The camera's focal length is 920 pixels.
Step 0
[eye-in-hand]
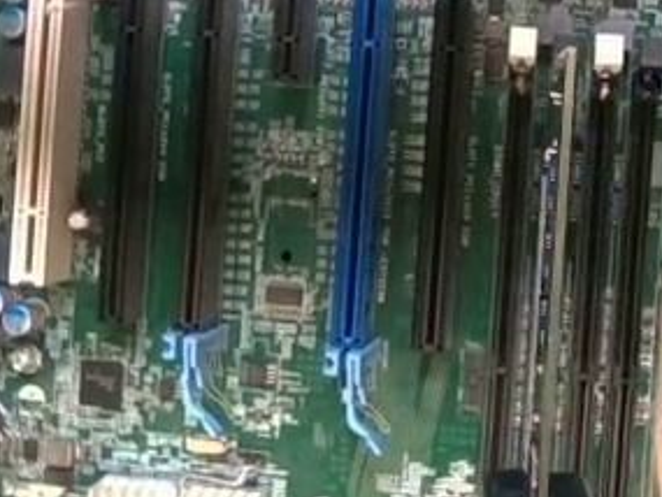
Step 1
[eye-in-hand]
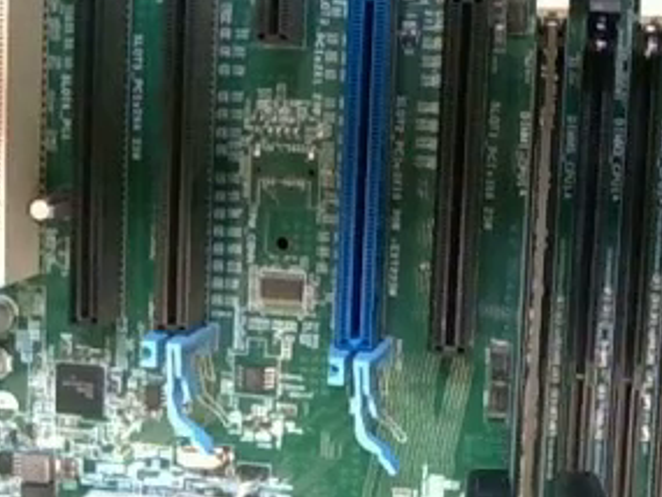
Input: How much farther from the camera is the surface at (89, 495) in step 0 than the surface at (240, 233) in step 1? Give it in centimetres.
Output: 3.5
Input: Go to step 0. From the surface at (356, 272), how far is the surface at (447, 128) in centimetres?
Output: 4.3
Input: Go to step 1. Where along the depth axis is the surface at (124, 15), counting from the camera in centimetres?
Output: 20.9
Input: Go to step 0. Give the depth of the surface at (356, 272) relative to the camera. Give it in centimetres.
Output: 23.2
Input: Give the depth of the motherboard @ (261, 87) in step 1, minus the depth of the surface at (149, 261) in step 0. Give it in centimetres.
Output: -4.3
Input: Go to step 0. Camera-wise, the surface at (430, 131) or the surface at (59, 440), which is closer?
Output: surface at (430, 131)
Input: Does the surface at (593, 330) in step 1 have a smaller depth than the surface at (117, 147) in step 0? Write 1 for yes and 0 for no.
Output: 1
